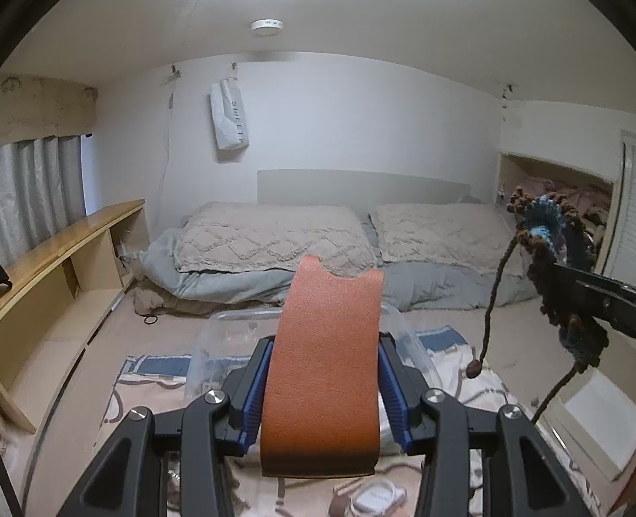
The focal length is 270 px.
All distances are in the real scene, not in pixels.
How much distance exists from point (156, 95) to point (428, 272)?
4.509 feet

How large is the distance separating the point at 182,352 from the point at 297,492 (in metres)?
0.477

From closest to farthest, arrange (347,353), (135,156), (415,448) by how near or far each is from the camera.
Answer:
1. (415,448)
2. (347,353)
3. (135,156)

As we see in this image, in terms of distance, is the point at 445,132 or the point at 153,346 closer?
the point at 153,346

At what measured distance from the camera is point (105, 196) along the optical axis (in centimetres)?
99.1

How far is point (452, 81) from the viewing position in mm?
1064

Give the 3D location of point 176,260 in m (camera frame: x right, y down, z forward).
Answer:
(-0.456, 0.002, 0.779)

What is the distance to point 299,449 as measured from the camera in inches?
2.87

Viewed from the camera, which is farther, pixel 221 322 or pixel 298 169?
pixel 298 169

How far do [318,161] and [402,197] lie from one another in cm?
45.6

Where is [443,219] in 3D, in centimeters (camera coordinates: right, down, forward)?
(53.0, -17.3, 103.4)

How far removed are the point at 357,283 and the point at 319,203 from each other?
1125mm

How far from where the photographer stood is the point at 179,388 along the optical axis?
49.7cm

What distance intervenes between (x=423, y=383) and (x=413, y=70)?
4.697ft

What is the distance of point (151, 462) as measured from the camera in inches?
1.85

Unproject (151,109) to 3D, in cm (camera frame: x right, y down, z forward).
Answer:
(-75.2, -68.9, 89.9)

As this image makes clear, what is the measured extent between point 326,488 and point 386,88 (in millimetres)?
1443

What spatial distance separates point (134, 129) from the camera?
2.996 ft

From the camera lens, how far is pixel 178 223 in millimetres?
1136

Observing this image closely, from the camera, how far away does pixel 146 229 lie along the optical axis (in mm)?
1102

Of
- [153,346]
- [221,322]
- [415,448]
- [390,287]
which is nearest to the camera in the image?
[415,448]

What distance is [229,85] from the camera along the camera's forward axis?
88.2 centimetres

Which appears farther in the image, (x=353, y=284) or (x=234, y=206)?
(x=234, y=206)
